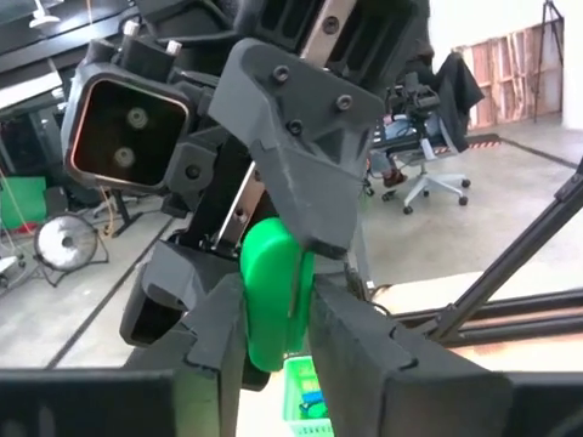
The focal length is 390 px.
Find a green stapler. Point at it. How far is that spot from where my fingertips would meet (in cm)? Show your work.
Where the fingertips would meet: at (279, 291), depth ≈ 11.0 cm
Green stapler: at (275, 285), depth ≈ 9.5 cm
Ahead = object depth - fingertip depth = 9.5 - 11.0 = -1.5 cm
Right of the fingertips ≈ -0.2 cm
Down from the fingertips ≈ -0.4 cm
Total distance = √(ahead² + right² + down²) = √((-1.5)² + (-0.2)² + (-0.4)²) = 1.6 cm
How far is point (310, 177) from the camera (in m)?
0.103
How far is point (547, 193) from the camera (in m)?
2.789
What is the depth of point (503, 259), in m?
0.512
